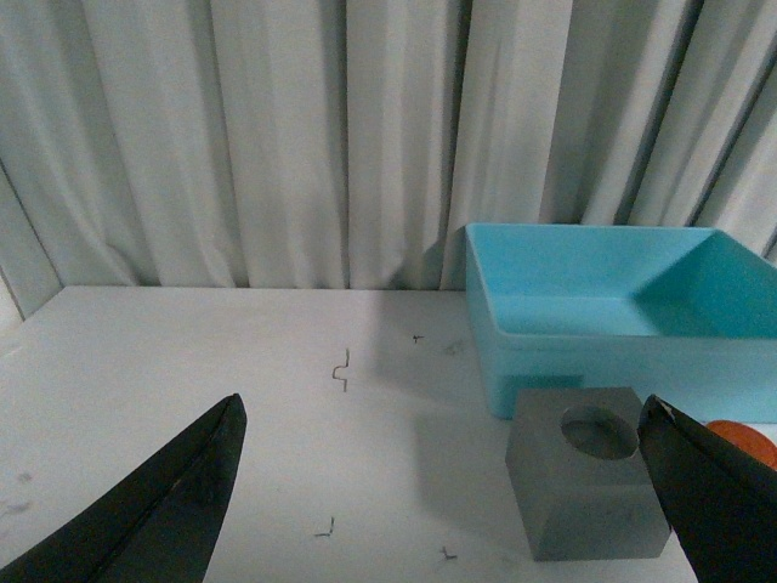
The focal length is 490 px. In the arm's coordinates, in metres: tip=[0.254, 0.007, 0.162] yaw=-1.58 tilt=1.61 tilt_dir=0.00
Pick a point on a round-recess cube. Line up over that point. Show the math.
Round-recess cube: pixel (584, 493)
Spot straight below the gripper: below the picture
Error right in the picture ~ 0.118 m
Error up in the picture ~ 0.126 m
Picture right, in the arm's axes = (cos(yaw), sin(yaw)) = (cos(-1.58), sin(-1.58)) = (-0.009, -1.000)
Picture up, in the arm's axes = (-sin(yaw), cos(yaw)) = (1.000, -0.009)
Move = error right * picture right + error up * picture up = 0.118 * (-0.009, -1.000) + 0.126 * (1.000, -0.009) = (0.125, -0.119) m
Goal = tip + move = (0.254, 0.007) + (0.125, -0.119) = (0.379, -0.112) m
Distance to move = sqrt(0.125**2 + (-0.119)**2) = 0.173 m
Lined up before moving (within 0.02 m)? 0.173 >= 0.02, so no
